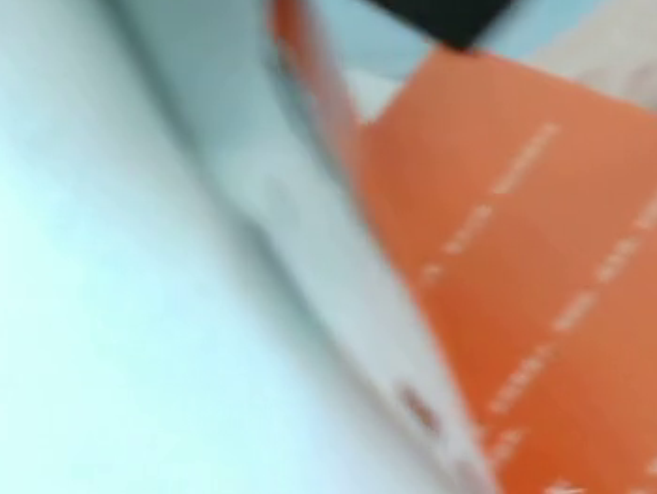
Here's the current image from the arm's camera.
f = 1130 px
The distance between the camera and the surface at (483, 70) comes out to 27.1 centimetres.
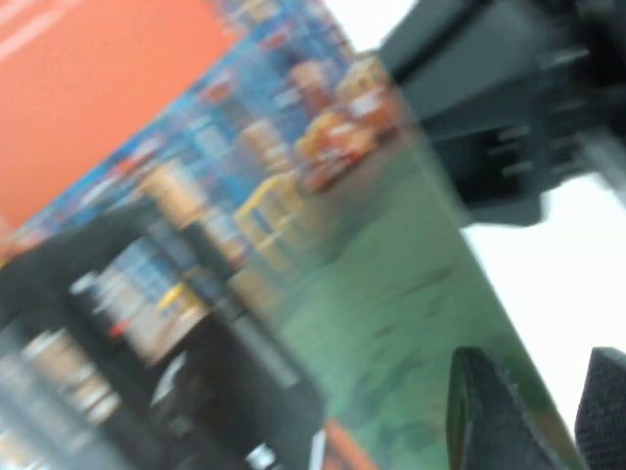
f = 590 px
The distance between the camera and the surface at (619, 91) comes out to 12.9 centimetres.
